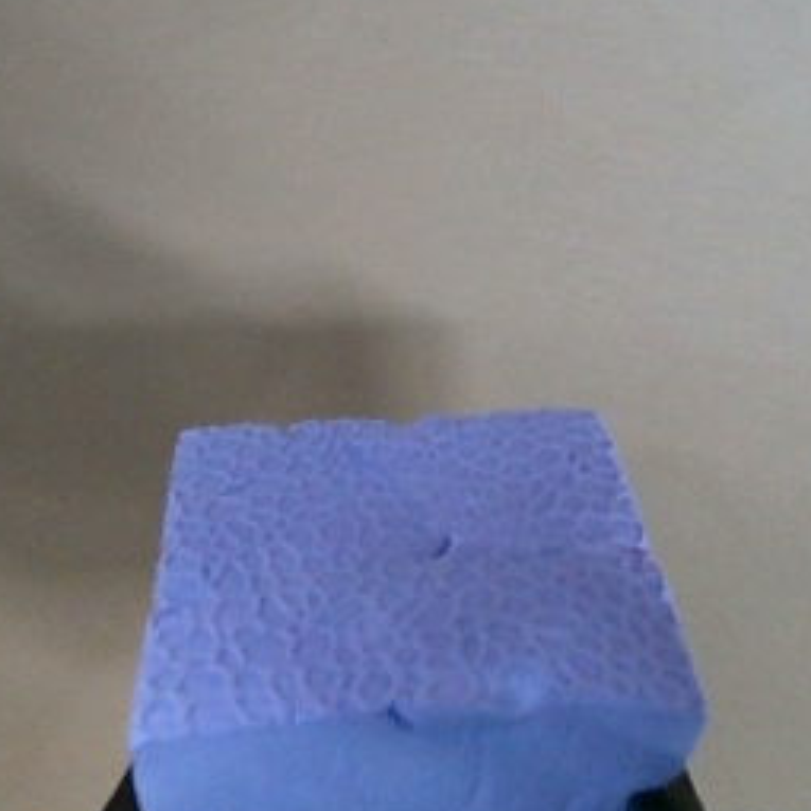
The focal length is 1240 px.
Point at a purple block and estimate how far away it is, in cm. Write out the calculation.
Location: (415, 688)
Endpoints: (135, 733), (698, 733)
Apparent size = 698 - 135 = 563 px
Physical size ~ 5.4 cm
Distance = focal length * physical size / apparent size = 1240 * 5.4 / 563 = 11.9 cm
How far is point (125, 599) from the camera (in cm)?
23.0
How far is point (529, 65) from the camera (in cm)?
20.6
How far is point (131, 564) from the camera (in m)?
0.228
